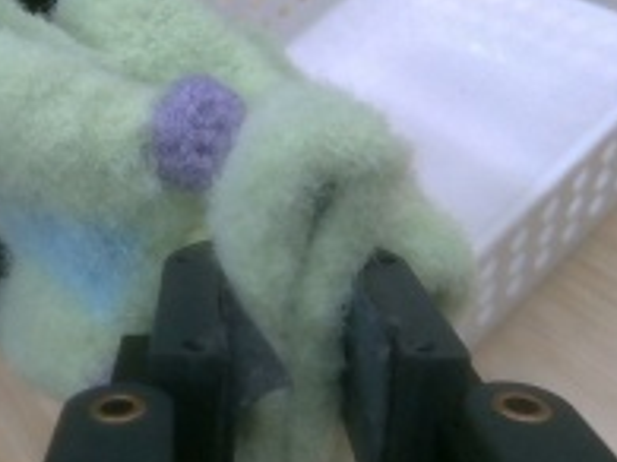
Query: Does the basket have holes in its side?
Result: Yes, it does.
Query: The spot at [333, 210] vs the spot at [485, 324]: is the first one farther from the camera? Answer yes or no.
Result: No
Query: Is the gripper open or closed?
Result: Partly open, closed around a fold of fabric.
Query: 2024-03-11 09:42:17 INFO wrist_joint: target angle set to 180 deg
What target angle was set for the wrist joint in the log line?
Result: 180 degrees
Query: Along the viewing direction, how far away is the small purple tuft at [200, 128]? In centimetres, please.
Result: Approx. 8.2 centimetres
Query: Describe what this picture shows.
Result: Two dark gripper fingers reach in from the bottom and pinch a fold of fuzzy, pale green fabric that has purple and blue patches. Behind it is a white basket with holes in its side, resting on a light wood-look surface.
